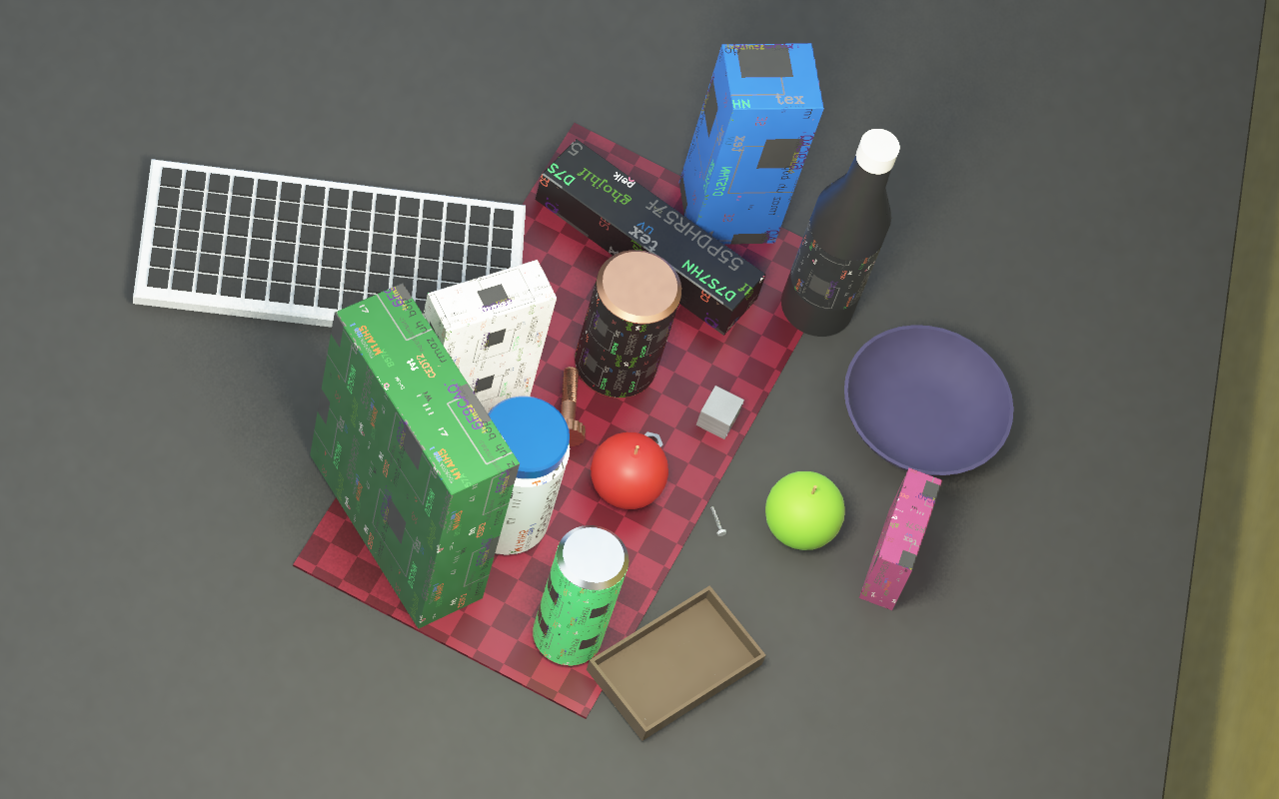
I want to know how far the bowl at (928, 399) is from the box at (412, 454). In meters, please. 0.51 metres
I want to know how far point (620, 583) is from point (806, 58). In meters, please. 0.46 metres
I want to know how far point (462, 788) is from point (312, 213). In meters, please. 0.50 metres
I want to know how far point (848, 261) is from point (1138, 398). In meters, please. 0.29 metres
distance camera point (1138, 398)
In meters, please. 2.87 metres
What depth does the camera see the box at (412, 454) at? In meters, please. 2.51 metres
